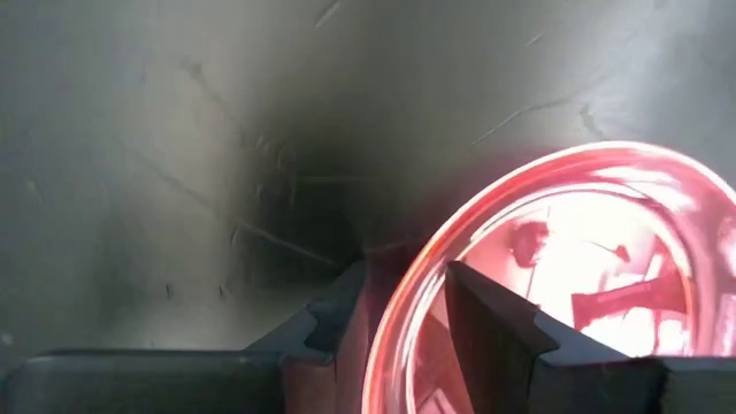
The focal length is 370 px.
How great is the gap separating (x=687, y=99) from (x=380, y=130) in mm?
121

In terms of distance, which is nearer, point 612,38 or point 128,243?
point 128,243

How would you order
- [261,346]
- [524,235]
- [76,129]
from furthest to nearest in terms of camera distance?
[524,235] → [76,129] → [261,346]

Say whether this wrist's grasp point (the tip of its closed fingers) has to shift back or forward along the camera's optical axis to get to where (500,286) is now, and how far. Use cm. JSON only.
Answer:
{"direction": "back", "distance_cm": 2.3}

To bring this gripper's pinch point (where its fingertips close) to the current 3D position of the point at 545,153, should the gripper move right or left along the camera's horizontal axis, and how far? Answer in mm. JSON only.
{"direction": "right", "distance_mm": 49}

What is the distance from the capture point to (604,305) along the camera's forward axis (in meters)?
0.13

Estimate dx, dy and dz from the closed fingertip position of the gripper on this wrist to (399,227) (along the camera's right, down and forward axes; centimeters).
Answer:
(-0.1, -1.4, 0.9)

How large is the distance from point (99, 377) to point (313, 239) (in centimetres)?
7.8

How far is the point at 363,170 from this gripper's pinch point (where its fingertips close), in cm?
3.4

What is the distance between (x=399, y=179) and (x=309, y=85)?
3.8 cm

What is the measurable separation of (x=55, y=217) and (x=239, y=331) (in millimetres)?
58

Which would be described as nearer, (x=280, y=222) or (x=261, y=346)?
(x=261, y=346)

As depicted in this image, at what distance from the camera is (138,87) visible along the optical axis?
3.74 inches

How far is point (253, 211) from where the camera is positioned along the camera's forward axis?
0.11m

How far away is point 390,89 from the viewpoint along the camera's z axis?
0.363 feet

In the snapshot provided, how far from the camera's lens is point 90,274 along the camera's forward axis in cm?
10.1

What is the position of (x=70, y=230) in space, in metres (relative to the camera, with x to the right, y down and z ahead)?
(-0.080, 0.005, 0.098)

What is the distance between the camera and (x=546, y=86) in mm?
123

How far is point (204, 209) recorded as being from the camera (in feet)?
0.34

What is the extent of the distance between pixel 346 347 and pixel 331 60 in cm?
7.8

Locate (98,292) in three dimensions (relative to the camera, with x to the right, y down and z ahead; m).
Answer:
(-0.076, 0.023, 0.102)

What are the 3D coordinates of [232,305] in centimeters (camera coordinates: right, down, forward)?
(-4.2, 2.8, 11.2)

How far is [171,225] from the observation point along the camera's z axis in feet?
0.34

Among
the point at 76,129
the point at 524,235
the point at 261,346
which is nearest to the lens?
the point at 261,346

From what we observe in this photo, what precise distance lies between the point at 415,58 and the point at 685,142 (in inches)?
4.45

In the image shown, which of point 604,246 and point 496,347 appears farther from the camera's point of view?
point 604,246

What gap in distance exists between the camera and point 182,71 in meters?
0.10
